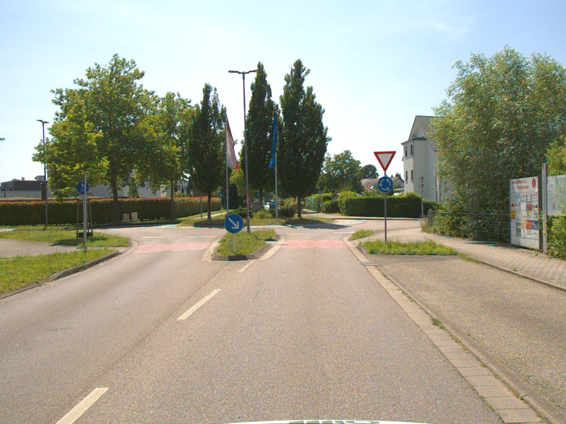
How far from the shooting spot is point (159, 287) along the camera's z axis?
451 inches

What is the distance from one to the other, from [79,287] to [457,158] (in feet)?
49.2

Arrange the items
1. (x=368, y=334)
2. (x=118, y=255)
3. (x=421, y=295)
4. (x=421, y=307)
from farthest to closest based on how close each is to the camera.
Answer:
1. (x=118, y=255)
2. (x=421, y=295)
3. (x=421, y=307)
4. (x=368, y=334)

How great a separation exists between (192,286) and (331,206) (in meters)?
61.8

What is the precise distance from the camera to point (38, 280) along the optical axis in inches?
533

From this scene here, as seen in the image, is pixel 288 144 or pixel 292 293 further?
pixel 288 144

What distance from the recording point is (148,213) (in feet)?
220

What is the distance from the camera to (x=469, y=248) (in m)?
18.0

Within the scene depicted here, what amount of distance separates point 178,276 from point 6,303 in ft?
12.1

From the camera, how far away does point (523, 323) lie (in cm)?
740

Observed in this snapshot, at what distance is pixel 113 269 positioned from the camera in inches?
642

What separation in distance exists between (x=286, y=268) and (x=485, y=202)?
11.4m

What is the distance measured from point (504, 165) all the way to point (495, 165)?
470 mm

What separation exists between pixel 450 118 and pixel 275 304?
14541mm

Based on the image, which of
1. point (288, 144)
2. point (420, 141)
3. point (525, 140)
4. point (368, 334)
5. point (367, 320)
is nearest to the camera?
point (368, 334)

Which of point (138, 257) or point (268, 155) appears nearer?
point (138, 257)

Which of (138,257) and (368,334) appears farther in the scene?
(138,257)

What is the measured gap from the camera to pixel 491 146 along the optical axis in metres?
23.2

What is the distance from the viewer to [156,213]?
68622 mm

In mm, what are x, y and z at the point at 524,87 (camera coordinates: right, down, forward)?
(8650, -4254, 20132)

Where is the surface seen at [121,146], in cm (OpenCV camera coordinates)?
(-1376, -529, 4913)

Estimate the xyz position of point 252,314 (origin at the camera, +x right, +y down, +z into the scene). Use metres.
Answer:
(-0.44, 1.41, 8.23)

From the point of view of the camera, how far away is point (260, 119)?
49.0 metres
